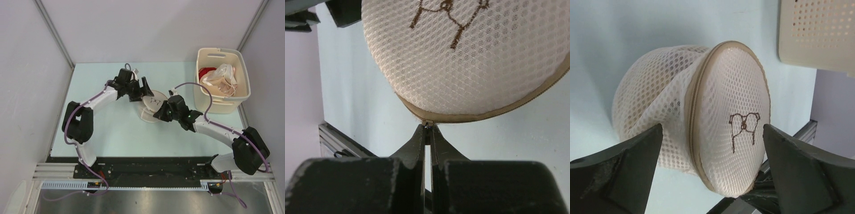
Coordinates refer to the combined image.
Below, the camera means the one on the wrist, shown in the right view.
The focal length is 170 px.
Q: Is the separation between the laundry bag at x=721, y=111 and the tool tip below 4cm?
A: yes
